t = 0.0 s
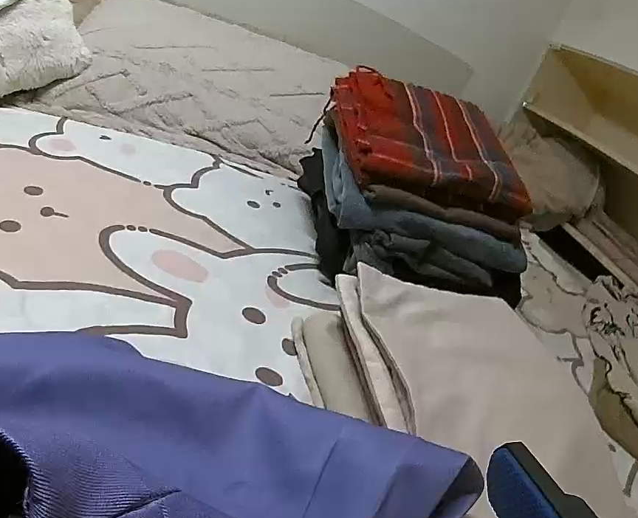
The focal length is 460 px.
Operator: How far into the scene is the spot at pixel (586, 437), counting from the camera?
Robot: 32.9 centimeters
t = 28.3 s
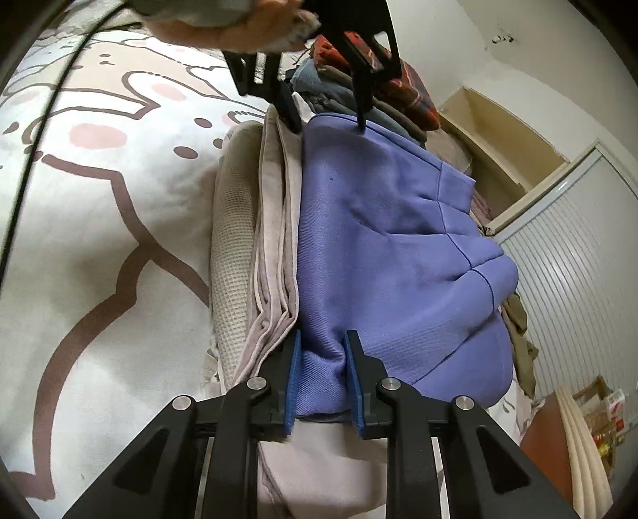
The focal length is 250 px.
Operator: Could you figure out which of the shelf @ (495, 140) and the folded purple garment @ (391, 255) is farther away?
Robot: The shelf
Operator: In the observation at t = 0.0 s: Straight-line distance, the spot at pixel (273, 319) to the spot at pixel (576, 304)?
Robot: 79.1 centimeters
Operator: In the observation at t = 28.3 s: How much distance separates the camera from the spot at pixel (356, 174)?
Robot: 16.0 centimeters
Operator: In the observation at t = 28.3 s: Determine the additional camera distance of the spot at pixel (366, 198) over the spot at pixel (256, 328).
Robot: 5.5 centimeters
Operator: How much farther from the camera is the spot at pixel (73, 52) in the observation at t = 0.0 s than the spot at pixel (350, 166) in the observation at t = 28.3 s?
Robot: 50.7 centimeters
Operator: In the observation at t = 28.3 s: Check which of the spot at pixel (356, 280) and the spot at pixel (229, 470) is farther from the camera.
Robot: The spot at pixel (356, 280)
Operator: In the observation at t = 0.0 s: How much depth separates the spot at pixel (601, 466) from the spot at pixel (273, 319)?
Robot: 14.0 centimeters
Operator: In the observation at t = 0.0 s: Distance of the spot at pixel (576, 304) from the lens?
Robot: 92.1 centimeters
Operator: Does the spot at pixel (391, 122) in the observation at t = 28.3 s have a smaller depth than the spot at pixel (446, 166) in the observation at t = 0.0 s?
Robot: Yes
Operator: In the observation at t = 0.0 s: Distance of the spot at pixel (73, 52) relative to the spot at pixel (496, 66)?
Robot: 127.2 centimeters
